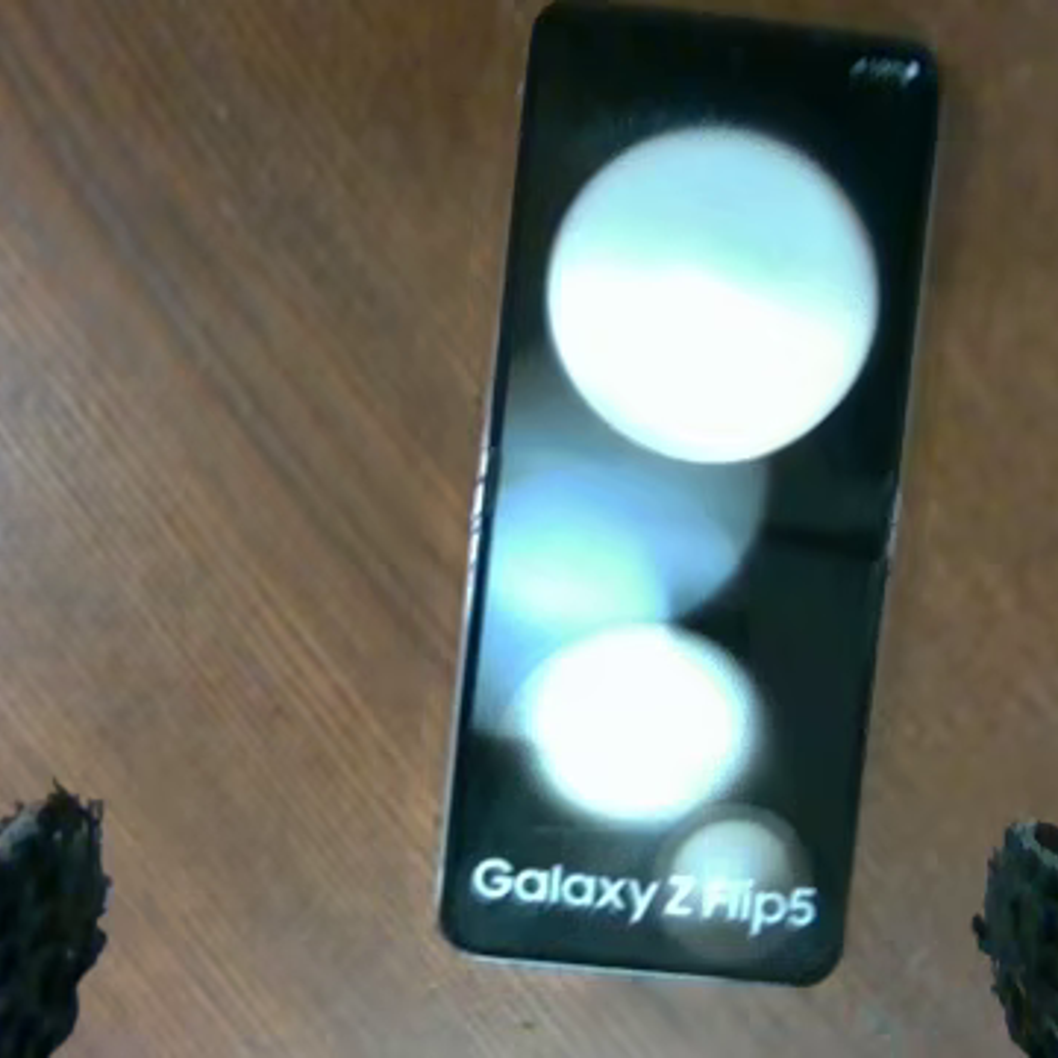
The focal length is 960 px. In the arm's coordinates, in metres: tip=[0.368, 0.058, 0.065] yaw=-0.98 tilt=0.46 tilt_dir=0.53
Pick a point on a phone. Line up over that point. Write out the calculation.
Phone: at (689, 483)
Going straight down, the gripper lands at: (544, 730)
Gap right in the image ≈ 0.024 m
Gap up in the image ≈ 0.043 m
Image right, in the arm's axes = (cos(yaw), sin(yaw)) = (cos(-0.98), sin(-0.98)) = (0.557, -0.830)
Image up, in the arm's axes = (-sin(yaw), cos(yaw)) = (0.830, 0.557)
Move = gap right × image right + gap up × image up = 0.024 × (0.557, -0.830) + 0.043 × (0.830, 0.557) = (0.049, 0.004) m
Target = tip + move = (0.368, 0.058) + (0.049, 0.004) = (0.417, 0.062) m
Length of the move = √(0.049² + 0.004²) = 0.049 m
Lined up before moving (within 0.02 m)? 0.049 ≥ 0.02, so no
